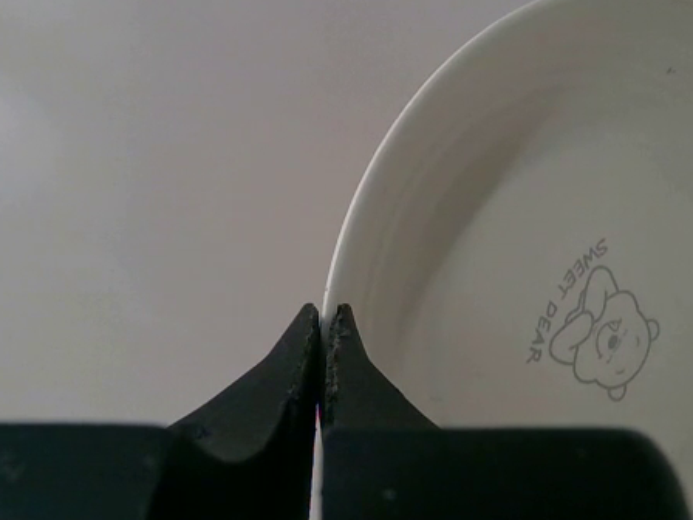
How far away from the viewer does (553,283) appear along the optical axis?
0.582 ft

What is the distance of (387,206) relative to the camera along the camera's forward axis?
15.4cm

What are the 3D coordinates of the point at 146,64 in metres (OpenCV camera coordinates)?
(-0.123, -0.120, 0.370)

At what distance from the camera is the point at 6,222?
14.26 inches

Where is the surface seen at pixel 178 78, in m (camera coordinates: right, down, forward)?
(-0.105, -0.113, 0.377)

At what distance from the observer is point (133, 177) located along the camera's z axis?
1.242 ft

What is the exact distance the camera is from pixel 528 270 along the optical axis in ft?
0.574

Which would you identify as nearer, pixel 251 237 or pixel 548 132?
pixel 548 132

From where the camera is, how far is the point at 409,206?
0.520 ft

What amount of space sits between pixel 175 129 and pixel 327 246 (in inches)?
4.96

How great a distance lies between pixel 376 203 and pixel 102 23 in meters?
0.288

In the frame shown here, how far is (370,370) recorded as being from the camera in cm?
10.2

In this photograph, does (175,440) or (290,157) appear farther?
(290,157)

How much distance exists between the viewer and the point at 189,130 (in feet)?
1.259

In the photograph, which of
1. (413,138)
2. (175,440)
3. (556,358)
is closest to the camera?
(175,440)

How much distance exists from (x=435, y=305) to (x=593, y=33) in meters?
0.085

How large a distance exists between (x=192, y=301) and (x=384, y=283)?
0.878 feet

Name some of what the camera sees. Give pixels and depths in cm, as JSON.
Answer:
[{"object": "cream plate", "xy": [582, 181], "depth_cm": 17.5}]
